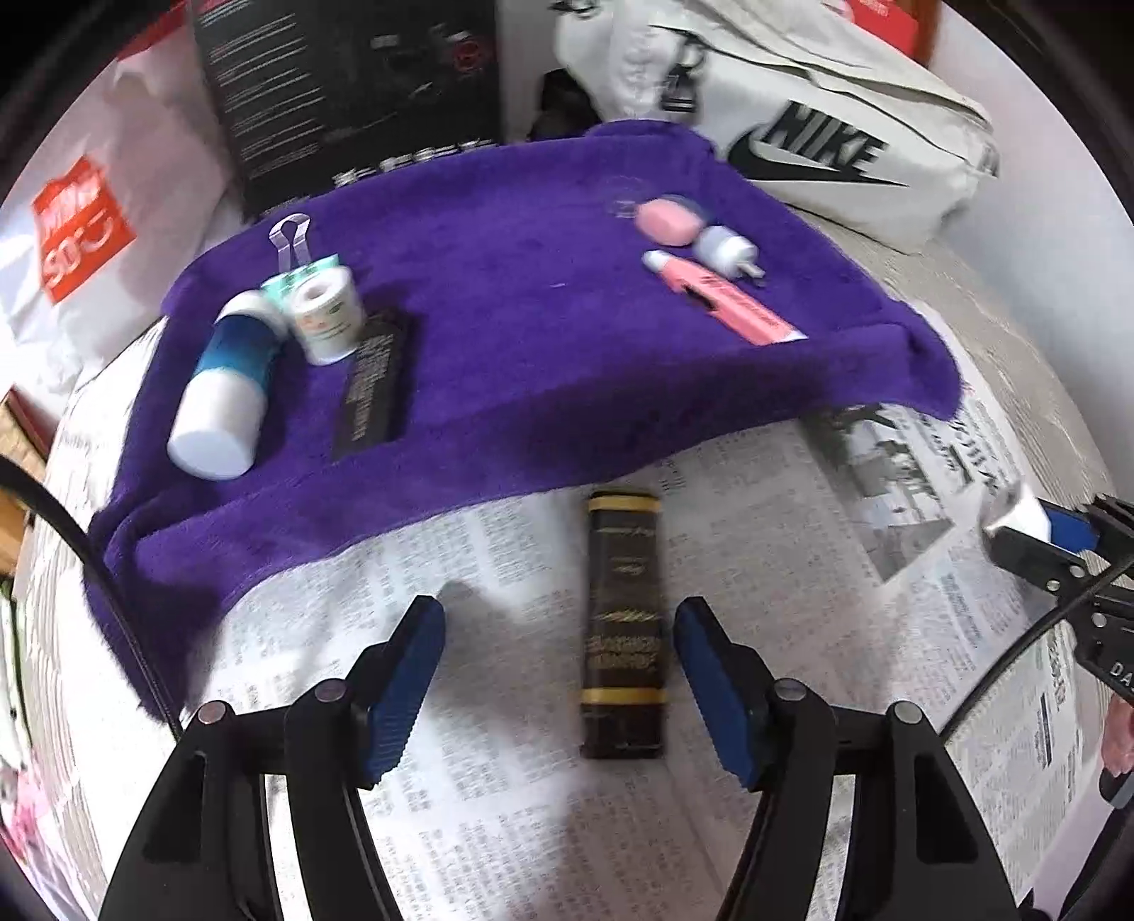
[request] The dark box — how wide is it in reality in inches? No need to be exact.
[reply] 1 inch
